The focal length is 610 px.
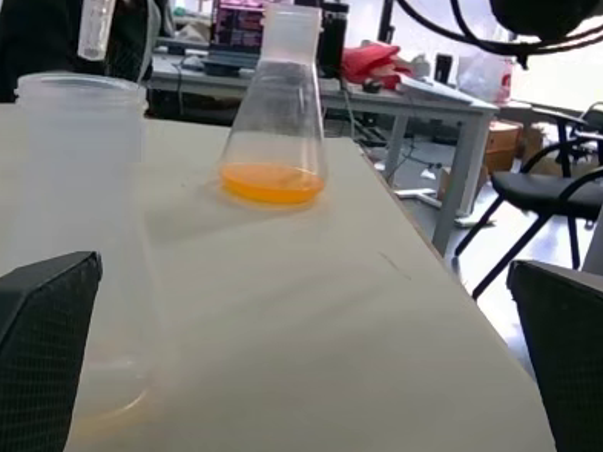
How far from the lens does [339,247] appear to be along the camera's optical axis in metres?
0.466

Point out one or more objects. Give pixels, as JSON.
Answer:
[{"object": "clear conical flask", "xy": [275, 98]}, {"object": "bottle", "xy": [80, 176]}]

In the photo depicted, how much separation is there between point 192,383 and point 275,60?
11.89 inches

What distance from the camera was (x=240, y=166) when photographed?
51.3cm

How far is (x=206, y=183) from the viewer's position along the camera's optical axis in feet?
1.870

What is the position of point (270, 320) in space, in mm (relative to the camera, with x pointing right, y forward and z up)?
(-18, 342, -54)

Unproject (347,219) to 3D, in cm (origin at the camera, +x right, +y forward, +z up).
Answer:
(3.8, 52.8, 0.5)

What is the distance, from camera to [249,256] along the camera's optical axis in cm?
42.4

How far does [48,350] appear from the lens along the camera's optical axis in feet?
0.249

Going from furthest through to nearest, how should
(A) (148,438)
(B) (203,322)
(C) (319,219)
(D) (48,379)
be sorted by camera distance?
(C) (319,219) > (B) (203,322) > (A) (148,438) > (D) (48,379)

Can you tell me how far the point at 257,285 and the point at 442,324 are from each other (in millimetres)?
116

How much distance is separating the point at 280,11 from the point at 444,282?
0.785 ft

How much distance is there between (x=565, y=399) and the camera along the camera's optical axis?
88 millimetres

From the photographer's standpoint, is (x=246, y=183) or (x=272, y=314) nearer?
(x=272, y=314)

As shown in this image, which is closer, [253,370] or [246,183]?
[253,370]

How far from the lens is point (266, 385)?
282mm

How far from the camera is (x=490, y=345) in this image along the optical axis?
354 mm
